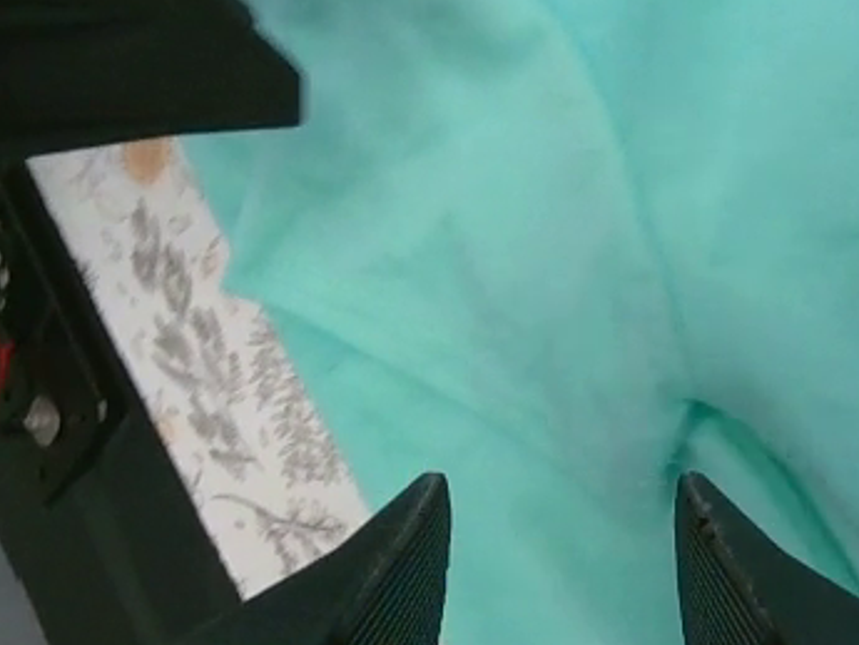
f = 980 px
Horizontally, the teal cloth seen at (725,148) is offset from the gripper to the right.
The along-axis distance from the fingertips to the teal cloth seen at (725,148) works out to 9.7cm.
